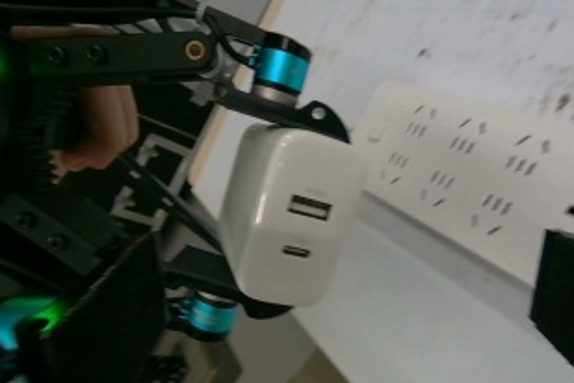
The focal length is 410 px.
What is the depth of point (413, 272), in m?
0.293
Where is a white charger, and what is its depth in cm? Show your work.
Position in the image: (298, 175)
Opposite edges: (263, 299), (311, 133)
Apparent size = √((311 − 263)² + (299 − 133)²) = 173 px
Real size ≈ 3.8 cm
Distance from the camera = focal length × real size / apparent size = 410 × 3.8 / 173 = 9.0 cm
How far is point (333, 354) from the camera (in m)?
0.324
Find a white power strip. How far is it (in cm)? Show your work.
Position in the image: (495, 171)
Opposite edges: (498, 265), (532, 116)
Apparent size = √((532 − 498)² + (265 − 116)²) = 153 px
Real size ≈ 8.9 cm
Distance from the camera = focal length × real size / apparent size = 410 × 8.9 / 153 = 23.8 cm
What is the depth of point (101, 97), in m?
0.143
